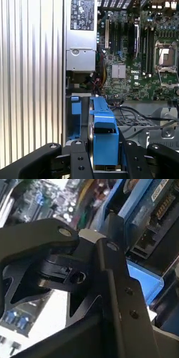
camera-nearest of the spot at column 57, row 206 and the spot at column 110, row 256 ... the spot at column 110, row 256
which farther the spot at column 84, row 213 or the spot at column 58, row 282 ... the spot at column 84, row 213
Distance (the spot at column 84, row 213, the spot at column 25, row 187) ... 12.4 cm
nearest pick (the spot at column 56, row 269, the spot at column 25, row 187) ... the spot at column 56, row 269
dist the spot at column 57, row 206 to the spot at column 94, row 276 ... 40.1 cm
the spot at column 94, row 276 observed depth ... 10.0 cm
